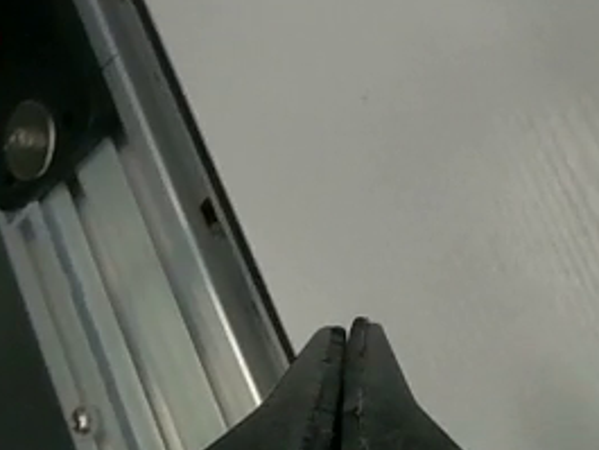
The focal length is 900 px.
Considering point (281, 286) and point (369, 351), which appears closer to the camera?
point (369, 351)

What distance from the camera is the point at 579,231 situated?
214 mm

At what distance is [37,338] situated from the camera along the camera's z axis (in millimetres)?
336

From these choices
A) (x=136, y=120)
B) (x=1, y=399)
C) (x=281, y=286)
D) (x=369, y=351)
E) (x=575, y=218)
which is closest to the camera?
(x=369, y=351)

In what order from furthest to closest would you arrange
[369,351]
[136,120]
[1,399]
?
[1,399]
[136,120]
[369,351]

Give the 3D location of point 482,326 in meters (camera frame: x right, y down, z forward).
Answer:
(0.048, 0.026, 0.230)

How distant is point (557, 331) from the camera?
0.712 ft

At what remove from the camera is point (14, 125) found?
1.114 ft

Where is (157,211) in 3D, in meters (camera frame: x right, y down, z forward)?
(-0.047, -0.005, 0.303)

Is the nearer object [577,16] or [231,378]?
[577,16]

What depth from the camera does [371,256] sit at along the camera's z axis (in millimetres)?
252

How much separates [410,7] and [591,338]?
0.103 meters

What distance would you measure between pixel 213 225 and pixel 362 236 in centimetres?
6.3

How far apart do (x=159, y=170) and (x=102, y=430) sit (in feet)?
0.301

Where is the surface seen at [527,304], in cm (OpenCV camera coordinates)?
(5.8, 2.0, 22.2)

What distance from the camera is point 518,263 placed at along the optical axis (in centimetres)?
22.4

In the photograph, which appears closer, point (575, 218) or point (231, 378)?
point (575, 218)

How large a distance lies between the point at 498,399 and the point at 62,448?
17.4 centimetres

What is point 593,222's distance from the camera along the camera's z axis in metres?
0.212

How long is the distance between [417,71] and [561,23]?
4.3 centimetres

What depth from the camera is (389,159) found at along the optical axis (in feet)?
0.818

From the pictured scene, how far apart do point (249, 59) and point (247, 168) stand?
0.034 meters

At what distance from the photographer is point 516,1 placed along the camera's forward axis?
0.226 metres
